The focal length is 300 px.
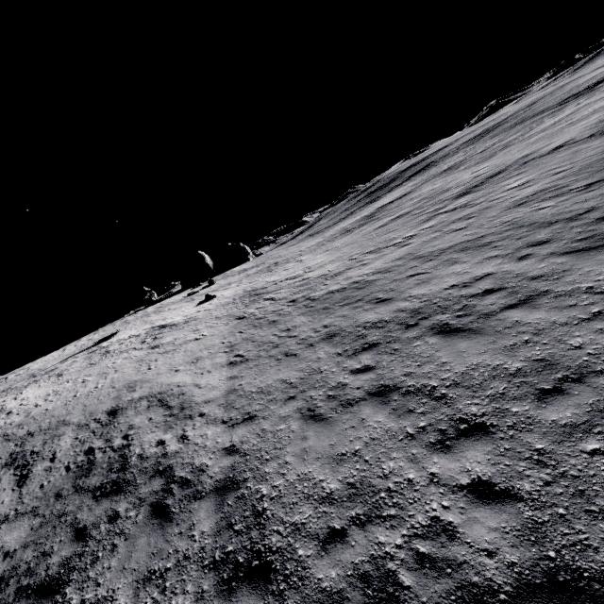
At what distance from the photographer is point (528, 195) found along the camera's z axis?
548 inches

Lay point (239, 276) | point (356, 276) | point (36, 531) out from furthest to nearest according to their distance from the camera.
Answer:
point (239, 276)
point (356, 276)
point (36, 531)

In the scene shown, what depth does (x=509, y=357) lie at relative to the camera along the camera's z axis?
5992 mm

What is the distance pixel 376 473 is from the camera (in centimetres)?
524

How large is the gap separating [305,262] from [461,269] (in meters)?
21.4

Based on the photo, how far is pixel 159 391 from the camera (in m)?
13.4

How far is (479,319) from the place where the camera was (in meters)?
7.54

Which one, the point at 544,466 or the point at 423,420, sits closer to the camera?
the point at 544,466

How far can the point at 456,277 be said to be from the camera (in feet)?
33.5

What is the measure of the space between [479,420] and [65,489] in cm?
1194

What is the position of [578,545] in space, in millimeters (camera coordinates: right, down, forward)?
(3001, 2642, 3283)

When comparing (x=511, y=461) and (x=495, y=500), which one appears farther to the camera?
(x=511, y=461)

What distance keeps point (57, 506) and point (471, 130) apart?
3515 inches

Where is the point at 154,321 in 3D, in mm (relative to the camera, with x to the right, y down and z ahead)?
(-16934, 2218, 34625)

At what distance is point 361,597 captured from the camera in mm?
3818

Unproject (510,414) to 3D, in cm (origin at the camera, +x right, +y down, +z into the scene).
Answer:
(341, 185, 495)

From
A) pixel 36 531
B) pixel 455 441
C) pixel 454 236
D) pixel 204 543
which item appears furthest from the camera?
pixel 454 236

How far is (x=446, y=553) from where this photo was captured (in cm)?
379

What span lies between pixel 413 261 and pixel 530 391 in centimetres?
950

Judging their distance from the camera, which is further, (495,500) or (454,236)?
(454,236)

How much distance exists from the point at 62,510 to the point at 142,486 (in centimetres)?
283

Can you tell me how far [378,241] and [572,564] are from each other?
2076 centimetres

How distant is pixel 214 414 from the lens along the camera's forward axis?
9.80m
